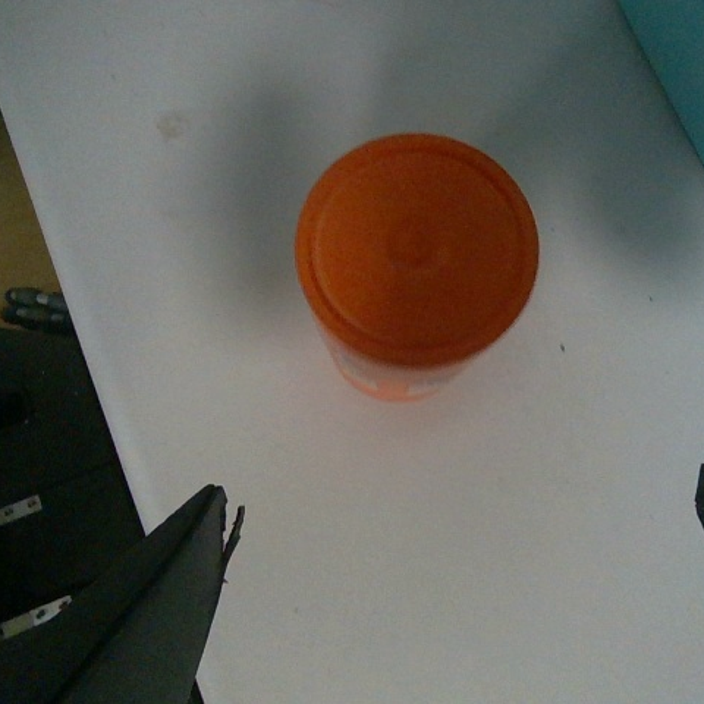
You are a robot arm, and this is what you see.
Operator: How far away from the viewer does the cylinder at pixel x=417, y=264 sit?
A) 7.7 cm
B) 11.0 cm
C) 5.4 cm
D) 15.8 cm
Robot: B)
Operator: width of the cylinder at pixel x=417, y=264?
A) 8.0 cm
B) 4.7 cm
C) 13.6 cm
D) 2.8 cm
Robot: B)
